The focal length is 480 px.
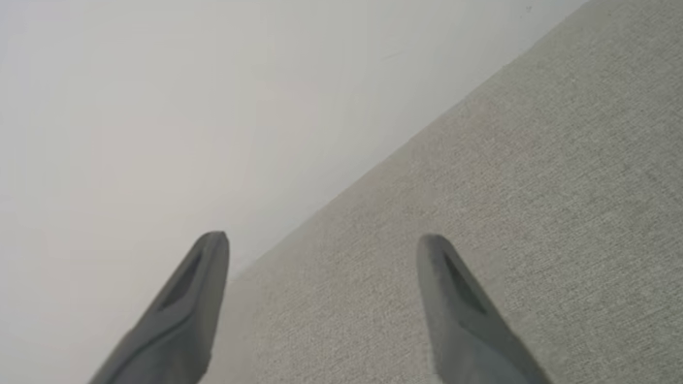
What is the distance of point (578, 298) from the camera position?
0.690 feet

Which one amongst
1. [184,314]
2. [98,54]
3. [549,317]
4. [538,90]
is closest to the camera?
[184,314]

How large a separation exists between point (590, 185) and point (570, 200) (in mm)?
11

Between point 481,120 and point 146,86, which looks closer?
point 481,120

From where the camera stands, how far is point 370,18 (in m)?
0.51

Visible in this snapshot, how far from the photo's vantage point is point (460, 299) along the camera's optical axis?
8.8 cm

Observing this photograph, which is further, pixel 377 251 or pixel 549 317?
pixel 377 251

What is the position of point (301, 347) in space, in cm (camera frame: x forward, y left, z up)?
(33.6, 2.8, -10.7)

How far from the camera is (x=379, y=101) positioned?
0.56 meters

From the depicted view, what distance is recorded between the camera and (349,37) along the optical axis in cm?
52.2

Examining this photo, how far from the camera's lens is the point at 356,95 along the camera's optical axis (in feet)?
1.84

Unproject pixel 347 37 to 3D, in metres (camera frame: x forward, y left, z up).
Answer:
(0.522, -0.007, 0.171)

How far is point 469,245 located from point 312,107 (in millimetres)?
336

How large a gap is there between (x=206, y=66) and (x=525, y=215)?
0.40m

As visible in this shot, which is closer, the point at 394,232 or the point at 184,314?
the point at 184,314

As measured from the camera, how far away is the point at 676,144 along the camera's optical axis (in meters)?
0.22

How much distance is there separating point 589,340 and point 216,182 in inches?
19.26

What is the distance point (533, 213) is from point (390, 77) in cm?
33.1

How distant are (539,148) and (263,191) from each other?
0.40 metres

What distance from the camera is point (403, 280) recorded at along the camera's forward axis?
296 mm

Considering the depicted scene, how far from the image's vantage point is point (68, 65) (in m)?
0.51

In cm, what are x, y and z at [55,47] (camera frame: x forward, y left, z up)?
(50.0, 31.5, 16.0)

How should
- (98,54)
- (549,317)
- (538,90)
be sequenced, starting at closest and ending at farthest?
(549,317) < (538,90) < (98,54)
